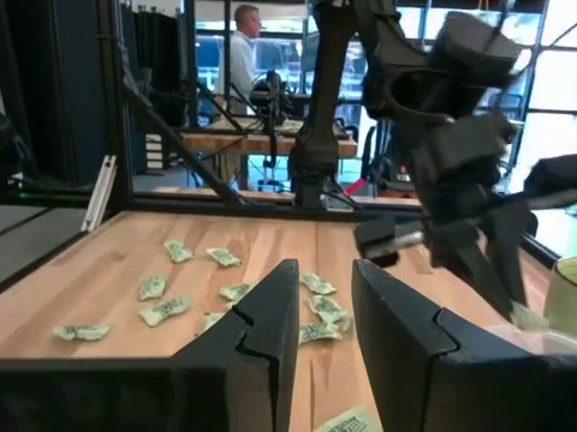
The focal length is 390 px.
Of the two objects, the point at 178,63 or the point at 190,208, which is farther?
the point at 178,63

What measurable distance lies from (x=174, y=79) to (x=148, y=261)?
3003 mm

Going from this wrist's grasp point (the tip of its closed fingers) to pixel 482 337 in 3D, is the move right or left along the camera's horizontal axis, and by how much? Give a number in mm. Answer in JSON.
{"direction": "right", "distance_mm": 20}

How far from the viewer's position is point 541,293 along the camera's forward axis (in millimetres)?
508

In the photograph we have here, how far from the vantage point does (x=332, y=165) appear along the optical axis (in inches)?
28.50

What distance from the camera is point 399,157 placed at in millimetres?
360

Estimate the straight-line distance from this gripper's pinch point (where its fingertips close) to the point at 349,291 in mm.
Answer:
401

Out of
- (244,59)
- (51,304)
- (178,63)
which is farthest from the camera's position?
(178,63)

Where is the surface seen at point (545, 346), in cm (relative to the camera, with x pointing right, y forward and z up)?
(18.6, 27.7, -9.4)

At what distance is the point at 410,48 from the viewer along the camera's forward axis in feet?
1.337

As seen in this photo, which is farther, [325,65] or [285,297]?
[325,65]

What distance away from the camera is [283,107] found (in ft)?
6.446

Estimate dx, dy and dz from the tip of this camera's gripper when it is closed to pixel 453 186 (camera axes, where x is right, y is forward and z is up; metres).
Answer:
(0.113, 0.187, 0.040)

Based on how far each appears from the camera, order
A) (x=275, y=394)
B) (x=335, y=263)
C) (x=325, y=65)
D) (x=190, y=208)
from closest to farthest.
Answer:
(x=275, y=394) → (x=335, y=263) → (x=325, y=65) → (x=190, y=208)

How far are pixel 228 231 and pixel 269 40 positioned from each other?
3.981 metres

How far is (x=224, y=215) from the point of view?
760mm

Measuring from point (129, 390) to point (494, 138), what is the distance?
0.285m

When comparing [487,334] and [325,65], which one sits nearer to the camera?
[487,334]

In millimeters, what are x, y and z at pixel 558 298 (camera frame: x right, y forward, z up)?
(233, 330, -71)

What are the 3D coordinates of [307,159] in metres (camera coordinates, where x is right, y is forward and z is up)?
(0.034, 0.707, 0.103)

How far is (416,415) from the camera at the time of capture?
71 mm

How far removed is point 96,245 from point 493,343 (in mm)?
635

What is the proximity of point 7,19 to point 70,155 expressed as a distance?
1.029 metres

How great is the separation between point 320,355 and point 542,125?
5.016m

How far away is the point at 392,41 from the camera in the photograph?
1.348 feet

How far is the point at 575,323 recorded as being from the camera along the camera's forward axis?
1.031ft

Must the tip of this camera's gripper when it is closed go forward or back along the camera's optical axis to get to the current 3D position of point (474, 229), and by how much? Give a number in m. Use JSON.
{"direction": "forward", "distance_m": 0.174}
